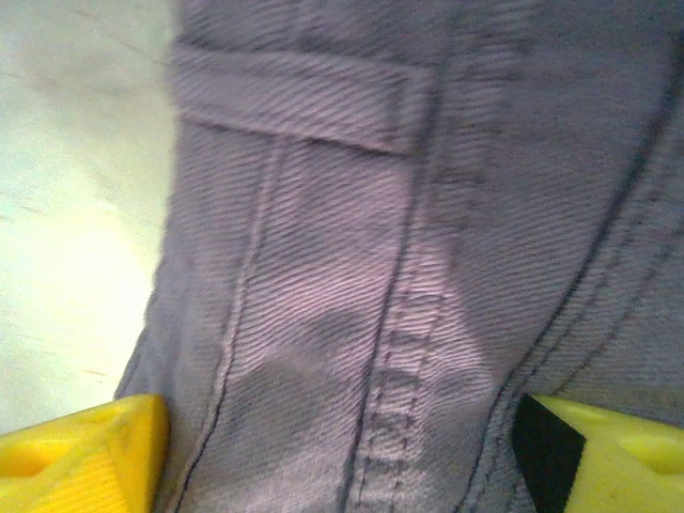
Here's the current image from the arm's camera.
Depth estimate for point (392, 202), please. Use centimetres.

8.8 centimetres

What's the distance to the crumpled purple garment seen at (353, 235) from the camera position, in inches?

3.5 inches

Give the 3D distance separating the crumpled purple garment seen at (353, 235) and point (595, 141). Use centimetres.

5.4 centimetres

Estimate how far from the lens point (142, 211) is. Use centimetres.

14.3 centimetres

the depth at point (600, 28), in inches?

3.3 inches

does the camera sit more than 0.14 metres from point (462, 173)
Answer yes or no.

No

